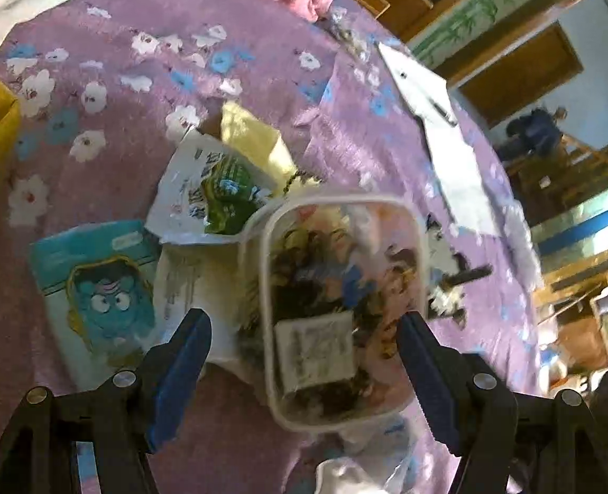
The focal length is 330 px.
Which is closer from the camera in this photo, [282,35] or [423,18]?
[282,35]

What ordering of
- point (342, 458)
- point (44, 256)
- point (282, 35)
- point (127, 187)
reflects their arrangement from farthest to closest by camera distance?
point (282, 35) → point (342, 458) → point (127, 187) → point (44, 256)

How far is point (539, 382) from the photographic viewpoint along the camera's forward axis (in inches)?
14.96

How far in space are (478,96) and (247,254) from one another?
4.782m

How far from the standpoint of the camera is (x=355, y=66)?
342 mm

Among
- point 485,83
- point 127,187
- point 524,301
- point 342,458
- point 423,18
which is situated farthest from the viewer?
point 485,83

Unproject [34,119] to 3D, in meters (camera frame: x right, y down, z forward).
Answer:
(-0.135, -0.063, 0.112)

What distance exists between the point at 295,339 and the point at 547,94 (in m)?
5.183

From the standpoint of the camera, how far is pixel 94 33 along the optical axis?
0.145 meters

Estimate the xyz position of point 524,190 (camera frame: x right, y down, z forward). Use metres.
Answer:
(2.278, -0.564, 2.771)

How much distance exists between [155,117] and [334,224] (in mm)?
114

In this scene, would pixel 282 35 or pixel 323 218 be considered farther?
pixel 282 35

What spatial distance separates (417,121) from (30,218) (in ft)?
1.404

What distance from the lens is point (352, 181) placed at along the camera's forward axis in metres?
0.247

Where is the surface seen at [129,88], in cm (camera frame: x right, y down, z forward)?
(-9.3, -8.4, 14.2)

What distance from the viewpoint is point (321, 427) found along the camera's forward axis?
0.114 metres

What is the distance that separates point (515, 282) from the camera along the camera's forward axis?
1.420 feet

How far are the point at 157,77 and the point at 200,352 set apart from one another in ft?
0.522

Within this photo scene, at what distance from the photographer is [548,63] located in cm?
296.8

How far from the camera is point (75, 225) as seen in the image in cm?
11.3

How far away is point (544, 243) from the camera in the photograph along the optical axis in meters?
1.774

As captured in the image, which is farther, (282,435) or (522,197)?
(522,197)
